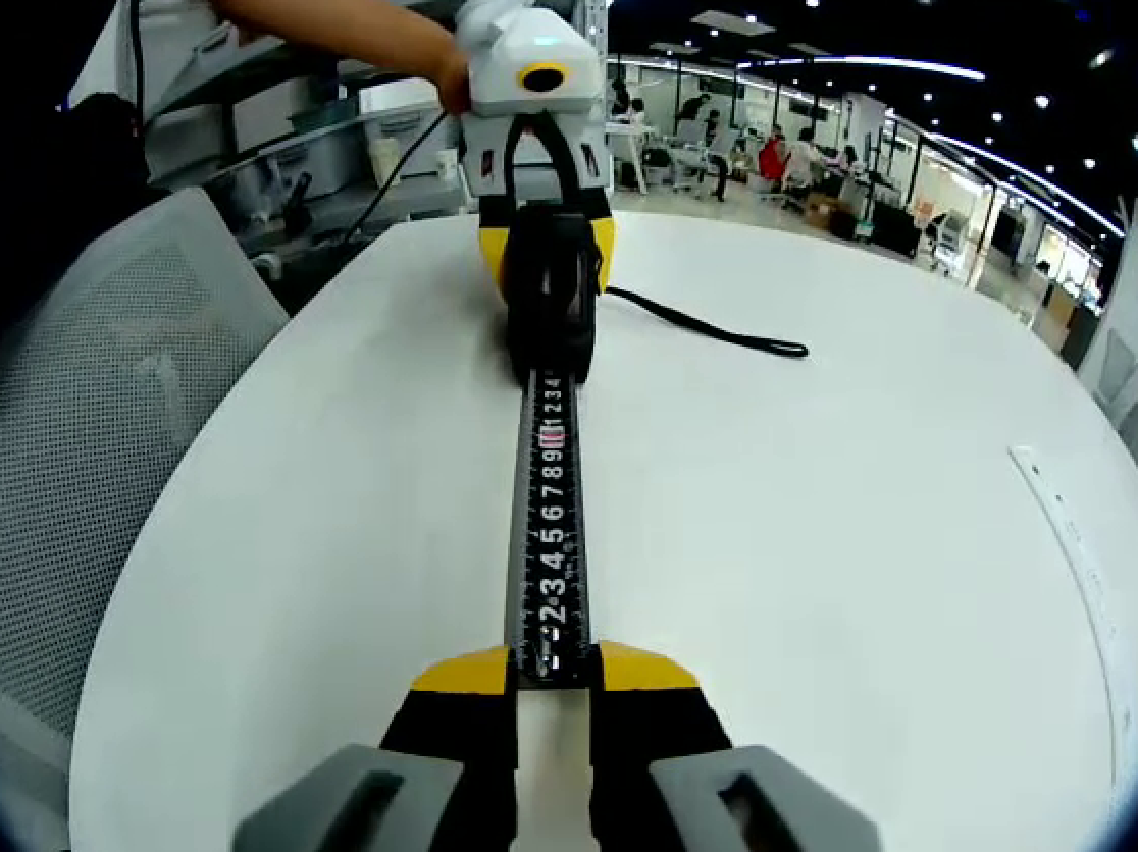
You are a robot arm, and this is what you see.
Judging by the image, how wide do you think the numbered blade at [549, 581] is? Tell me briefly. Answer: The width of the numbered blade at [549, 581] is 2.4 cm.
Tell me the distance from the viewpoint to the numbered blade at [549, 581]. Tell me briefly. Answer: Looking through the camera, the numbered blade at [549, 581] is about 13.7 cm away.
